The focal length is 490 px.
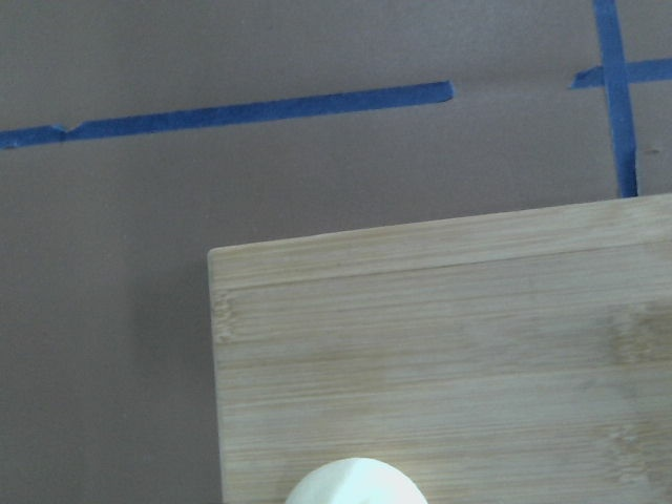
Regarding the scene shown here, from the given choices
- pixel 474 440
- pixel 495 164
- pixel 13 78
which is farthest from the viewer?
pixel 13 78

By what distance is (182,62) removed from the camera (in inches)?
9.72

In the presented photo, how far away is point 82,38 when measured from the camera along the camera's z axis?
0.837 ft

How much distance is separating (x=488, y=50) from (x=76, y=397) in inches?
10.12

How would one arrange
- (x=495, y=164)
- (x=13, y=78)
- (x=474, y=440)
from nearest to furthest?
(x=474, y=440) < (x=495, y=164) < (x=13, y=78)

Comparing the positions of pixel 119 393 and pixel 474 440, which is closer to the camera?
pixel 474 440

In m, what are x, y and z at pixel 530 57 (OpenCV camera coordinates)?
(0.090, -0.090, 0.227)

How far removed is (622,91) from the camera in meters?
0.220

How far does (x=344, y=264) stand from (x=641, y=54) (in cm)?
16.7

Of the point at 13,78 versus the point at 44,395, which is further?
the point at 13,78

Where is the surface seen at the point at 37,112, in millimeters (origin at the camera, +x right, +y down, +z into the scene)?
(-157, -72, 253)

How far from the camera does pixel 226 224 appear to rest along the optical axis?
23.4 cm

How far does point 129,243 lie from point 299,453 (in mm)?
129

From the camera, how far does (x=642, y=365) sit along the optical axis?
0.620 feet

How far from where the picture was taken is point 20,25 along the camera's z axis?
0.855 ft

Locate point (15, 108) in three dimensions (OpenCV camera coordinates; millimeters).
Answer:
(-170, -75, 255)

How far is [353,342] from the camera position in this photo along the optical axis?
0.666 ft

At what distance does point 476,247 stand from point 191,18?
0.603 ft

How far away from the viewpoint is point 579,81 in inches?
8.78

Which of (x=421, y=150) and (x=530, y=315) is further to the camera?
(x=421, y=150)

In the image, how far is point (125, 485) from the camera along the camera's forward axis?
0.738ft

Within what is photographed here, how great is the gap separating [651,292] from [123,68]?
0.873 ft

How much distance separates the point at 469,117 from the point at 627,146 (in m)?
0.070
